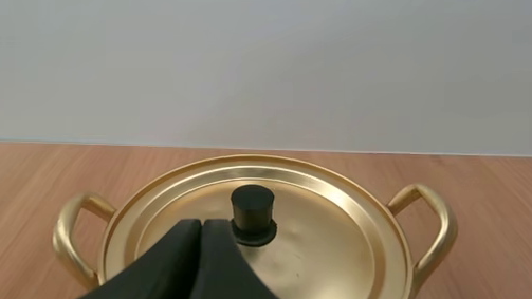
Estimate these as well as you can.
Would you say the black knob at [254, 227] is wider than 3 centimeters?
Nope.
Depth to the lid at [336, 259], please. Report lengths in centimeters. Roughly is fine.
22 centimeters.
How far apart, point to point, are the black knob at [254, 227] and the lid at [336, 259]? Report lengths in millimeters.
47 millimeters.
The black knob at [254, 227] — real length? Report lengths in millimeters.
32 millimeters.
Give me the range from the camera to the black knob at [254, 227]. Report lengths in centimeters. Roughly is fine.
22 centimeters.
